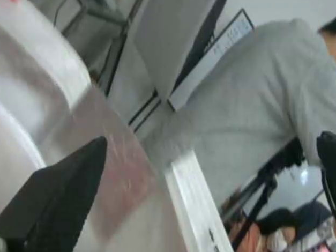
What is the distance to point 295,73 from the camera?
29.41 inches

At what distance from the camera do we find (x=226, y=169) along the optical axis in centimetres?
83.2

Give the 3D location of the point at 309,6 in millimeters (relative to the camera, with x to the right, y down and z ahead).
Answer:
(1332, -849, 2337)

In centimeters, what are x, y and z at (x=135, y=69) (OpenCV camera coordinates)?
(-33.6, -45.5, 284.5)

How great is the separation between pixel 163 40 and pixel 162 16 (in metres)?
0.094

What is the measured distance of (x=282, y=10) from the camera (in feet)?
7.763

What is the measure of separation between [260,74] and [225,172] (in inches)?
10.16

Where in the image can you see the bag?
(109, 200)

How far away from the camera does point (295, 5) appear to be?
2349 mm

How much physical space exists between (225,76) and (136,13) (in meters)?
2.082

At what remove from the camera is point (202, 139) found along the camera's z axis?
820mm

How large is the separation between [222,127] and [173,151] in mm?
163

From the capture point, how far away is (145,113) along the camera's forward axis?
8.495 feet

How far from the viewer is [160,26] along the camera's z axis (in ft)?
4.563

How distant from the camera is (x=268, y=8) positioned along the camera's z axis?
2.374 meters
